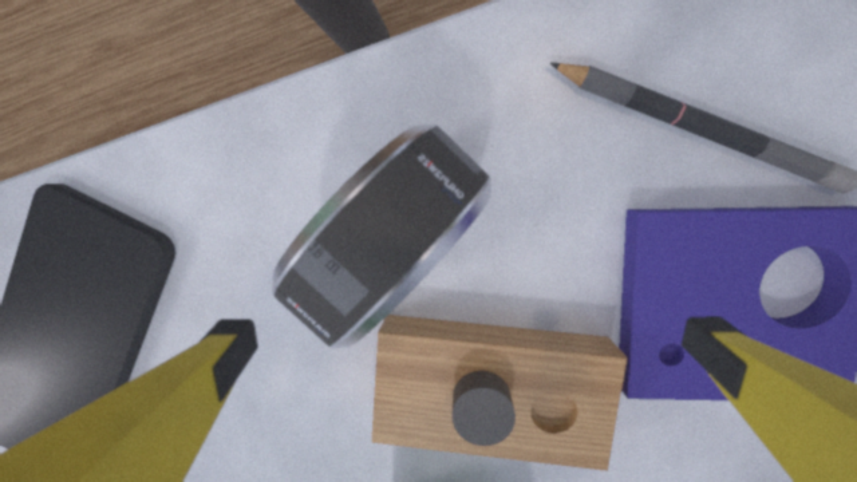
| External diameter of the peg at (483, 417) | 0.026 m |
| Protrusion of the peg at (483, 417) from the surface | 0.015 m |
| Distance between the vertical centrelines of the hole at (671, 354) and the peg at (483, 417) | 0.086 m |
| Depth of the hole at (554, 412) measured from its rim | 0.006 m |
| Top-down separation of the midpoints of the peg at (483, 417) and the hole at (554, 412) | 0.032 m |
